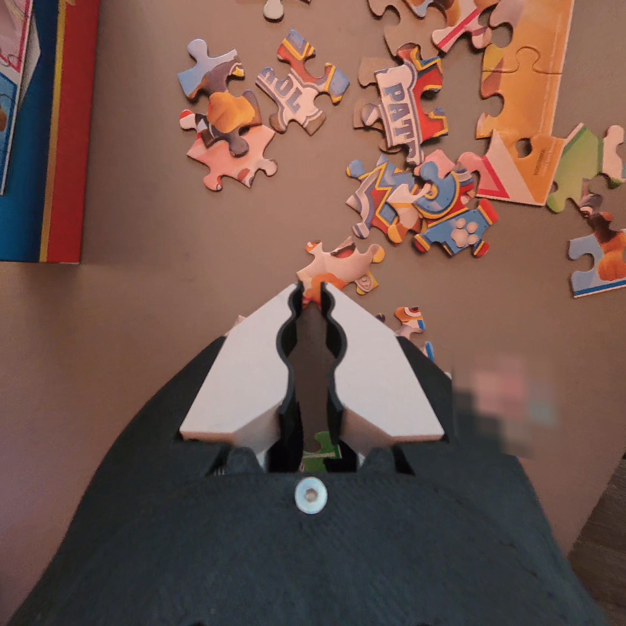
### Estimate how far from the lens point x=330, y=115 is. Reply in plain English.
Around 142 mm.

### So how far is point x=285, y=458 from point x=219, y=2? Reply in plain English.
Around 258 mm.

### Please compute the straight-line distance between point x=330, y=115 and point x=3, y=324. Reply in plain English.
Estimated: 231 mm.

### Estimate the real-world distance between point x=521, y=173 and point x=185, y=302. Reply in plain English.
About 203 mm.

